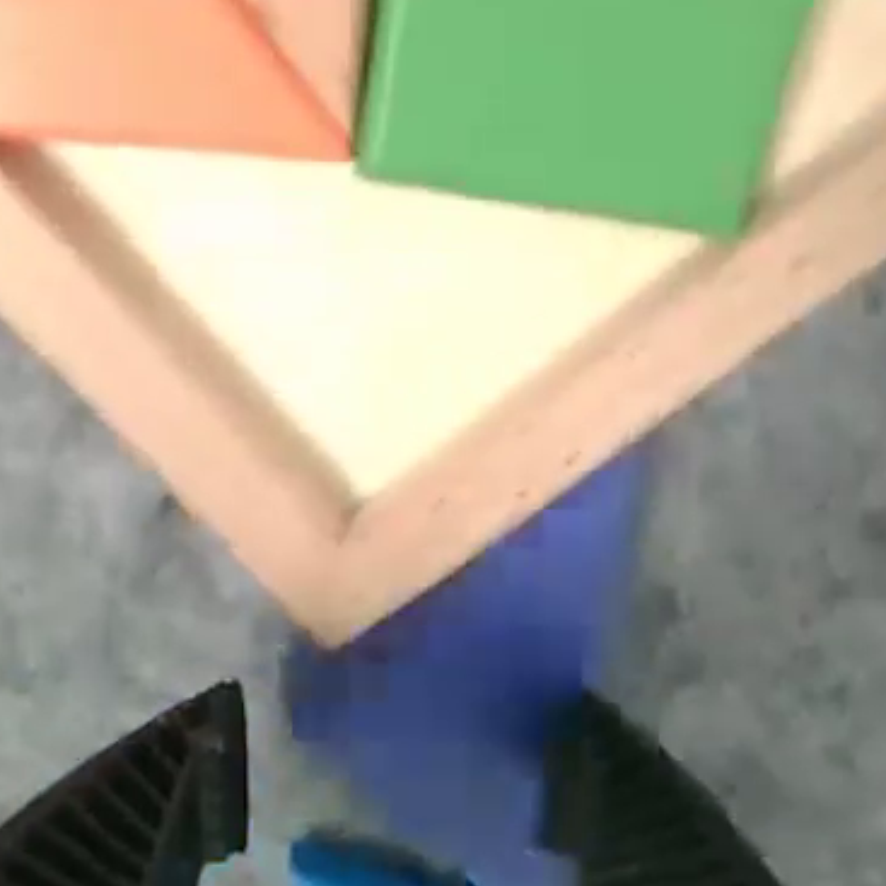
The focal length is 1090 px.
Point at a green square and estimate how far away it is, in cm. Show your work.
Pixel: (578, 78)
Edges: (366, 53), (780, 105)
Span in pixels = sqrt((780 - 366)^2 + (105 - 53)^2) = 417 px
True span ≈ 3.7 cm
Distance = focal length * true span / span in pixels = 1090 * 3.7 / 417 = 9.7 cm
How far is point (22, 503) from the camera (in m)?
0.125
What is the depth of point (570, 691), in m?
0.123
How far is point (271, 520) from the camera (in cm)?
11.5
